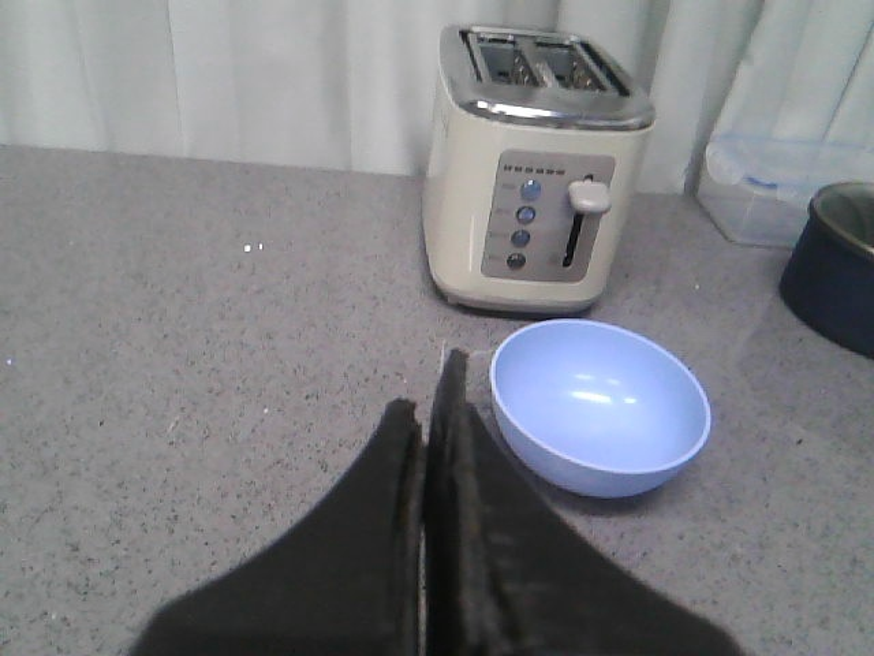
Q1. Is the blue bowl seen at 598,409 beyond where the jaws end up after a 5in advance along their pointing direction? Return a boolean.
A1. true

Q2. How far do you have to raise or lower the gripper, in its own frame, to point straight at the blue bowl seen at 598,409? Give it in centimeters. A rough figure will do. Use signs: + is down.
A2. 16

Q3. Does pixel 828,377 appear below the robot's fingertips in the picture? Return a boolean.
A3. false

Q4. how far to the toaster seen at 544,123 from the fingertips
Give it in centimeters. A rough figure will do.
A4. 37

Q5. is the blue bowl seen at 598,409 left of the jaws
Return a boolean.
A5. false

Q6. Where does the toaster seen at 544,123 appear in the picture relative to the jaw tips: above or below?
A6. above

